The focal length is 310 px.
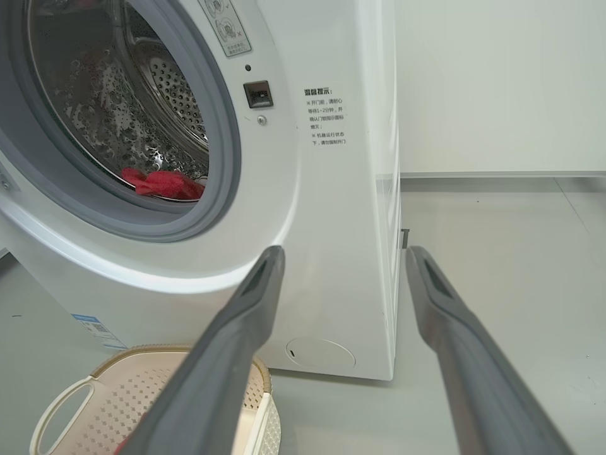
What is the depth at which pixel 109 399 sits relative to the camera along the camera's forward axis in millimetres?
464

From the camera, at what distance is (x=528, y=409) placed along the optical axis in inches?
2.13

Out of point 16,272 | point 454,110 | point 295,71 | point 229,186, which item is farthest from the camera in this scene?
point 16,272

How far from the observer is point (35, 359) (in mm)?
712

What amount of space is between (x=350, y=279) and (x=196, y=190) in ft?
0.856

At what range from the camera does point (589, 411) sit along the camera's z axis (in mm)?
389

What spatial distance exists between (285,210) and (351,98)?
5.39 inches

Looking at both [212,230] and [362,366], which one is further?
[362,366]

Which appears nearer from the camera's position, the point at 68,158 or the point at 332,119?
the point at 332,119

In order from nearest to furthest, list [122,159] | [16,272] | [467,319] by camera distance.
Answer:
[467,319], [122,159], [16,272]

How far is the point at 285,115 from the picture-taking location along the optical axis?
0.279 m

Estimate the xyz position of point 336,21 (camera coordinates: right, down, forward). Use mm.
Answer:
(23, -138, 216)

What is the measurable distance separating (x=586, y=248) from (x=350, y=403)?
63.5 centimetres

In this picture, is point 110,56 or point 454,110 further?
point 454,110

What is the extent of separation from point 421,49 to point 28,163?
739 mm

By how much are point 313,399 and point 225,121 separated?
0.443 metres

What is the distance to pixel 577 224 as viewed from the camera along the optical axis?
70.6 cm

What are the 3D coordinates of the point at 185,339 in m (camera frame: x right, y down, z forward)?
(-0.197, 0.187, 0.529)

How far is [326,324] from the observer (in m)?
0.421

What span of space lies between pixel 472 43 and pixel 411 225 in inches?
16.99

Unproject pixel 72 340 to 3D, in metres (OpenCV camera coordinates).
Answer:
(-0.531, 0.260, 0.738)

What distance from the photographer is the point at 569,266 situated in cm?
61.0

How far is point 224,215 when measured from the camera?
369 millimetres
